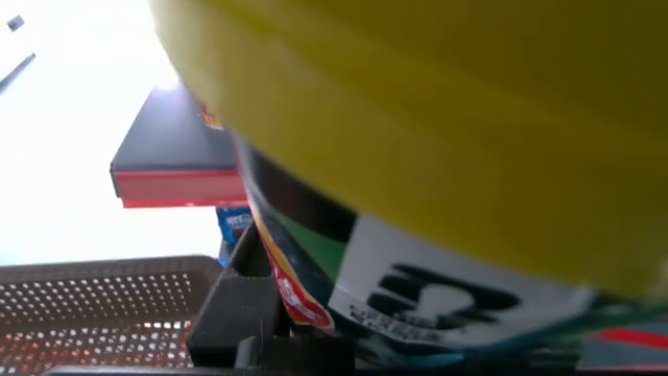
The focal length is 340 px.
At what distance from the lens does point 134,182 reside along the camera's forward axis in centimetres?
33.8

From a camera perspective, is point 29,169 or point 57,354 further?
point 29,169

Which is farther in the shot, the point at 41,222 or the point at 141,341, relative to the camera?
the point at 41,222

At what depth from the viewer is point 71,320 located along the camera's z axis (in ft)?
1.123

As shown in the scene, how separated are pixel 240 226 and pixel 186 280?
0.334m

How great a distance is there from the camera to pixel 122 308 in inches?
13.58

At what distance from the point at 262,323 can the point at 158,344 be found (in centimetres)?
34.0

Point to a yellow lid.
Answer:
[438,146]

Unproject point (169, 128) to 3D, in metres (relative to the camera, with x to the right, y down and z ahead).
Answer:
(-0.179, -0.070, 0.377)

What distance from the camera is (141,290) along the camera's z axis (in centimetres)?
33.4

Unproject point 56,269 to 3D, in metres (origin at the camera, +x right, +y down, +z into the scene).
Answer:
(-0.260, 0.073, 0.321)

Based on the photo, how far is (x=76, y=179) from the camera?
1306 mm

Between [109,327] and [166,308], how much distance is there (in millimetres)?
64

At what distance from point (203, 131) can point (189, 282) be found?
0.163 m

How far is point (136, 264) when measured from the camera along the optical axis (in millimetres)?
327

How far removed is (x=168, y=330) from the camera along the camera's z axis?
0.352 meters

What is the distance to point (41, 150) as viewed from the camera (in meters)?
1.357

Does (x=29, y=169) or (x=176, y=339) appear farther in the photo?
(x=29, y=169)
